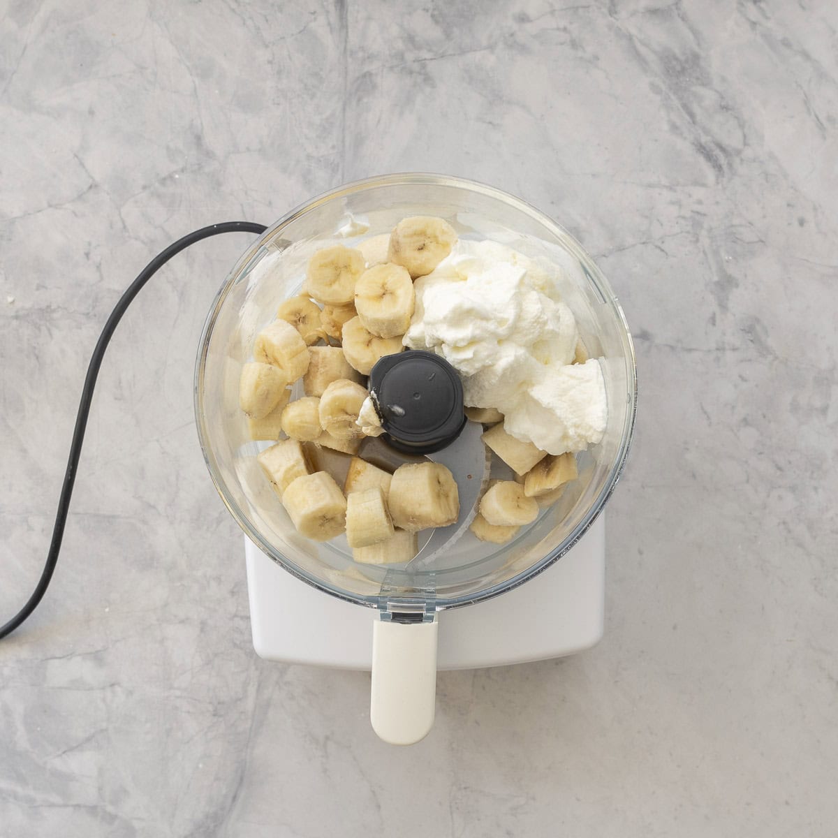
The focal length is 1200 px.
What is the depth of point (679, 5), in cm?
70.6
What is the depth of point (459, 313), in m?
0.508
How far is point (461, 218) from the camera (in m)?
0.601
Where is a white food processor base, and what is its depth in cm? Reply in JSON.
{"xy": [461, 630], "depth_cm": 60.7}
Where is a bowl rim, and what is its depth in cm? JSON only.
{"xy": [420, 181], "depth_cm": 59.6}
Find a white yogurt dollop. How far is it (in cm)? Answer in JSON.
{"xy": [511, 343], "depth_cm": 51.6}
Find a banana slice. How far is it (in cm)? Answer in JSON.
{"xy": [385, 300], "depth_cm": 53.0}
